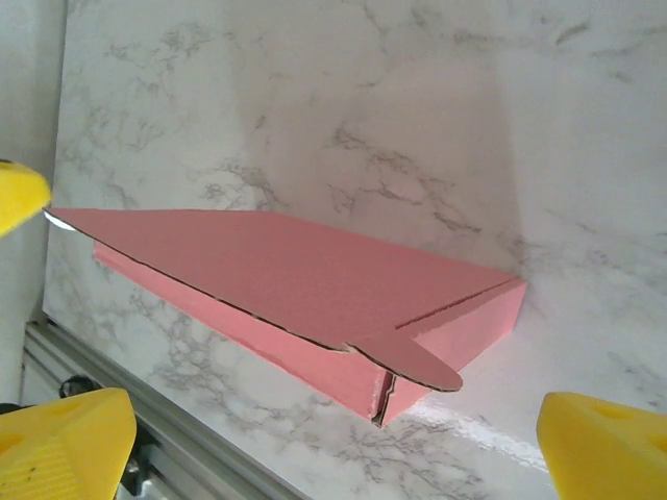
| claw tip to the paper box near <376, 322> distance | 3 cm. |
